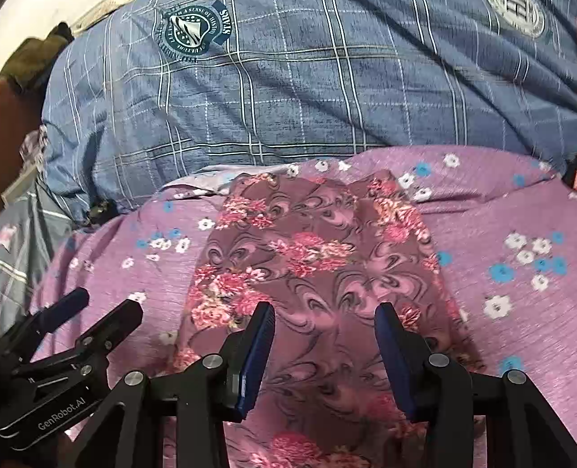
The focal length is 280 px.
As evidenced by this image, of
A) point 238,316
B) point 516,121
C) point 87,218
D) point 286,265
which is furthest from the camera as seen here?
point 87,218

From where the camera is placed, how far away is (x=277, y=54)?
12.94 inches

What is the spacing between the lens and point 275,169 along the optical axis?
355 mm

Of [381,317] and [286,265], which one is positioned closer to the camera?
[381,317]

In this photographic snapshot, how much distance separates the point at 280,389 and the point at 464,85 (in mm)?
411

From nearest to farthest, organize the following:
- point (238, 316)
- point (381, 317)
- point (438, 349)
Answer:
1. point (381, 317)
2. point (438, 349)
3. point (238, 316)

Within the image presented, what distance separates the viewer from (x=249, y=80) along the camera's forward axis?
13.83 inches

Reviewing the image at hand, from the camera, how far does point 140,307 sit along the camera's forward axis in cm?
15.5

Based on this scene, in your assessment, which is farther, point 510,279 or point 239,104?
point 239,104

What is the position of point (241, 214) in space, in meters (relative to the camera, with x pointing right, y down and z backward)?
(-0.046, -0.019, -0.267)

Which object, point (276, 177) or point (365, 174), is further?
point (365, 174)

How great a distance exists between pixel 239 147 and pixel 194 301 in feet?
0.865

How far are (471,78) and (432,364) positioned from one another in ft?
1.281

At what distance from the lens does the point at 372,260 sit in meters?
0.208

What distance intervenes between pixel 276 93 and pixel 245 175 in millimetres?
132

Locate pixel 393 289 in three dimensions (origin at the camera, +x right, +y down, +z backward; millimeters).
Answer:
(71, 38, -175)

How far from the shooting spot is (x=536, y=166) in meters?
0.269

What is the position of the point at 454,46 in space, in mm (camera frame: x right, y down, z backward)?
(217, -262, -261)

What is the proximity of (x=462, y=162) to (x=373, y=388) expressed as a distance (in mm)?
294

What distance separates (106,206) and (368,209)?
498 mm

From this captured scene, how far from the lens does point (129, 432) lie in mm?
47

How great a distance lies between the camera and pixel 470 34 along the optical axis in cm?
23.7

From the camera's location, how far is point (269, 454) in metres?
0.109
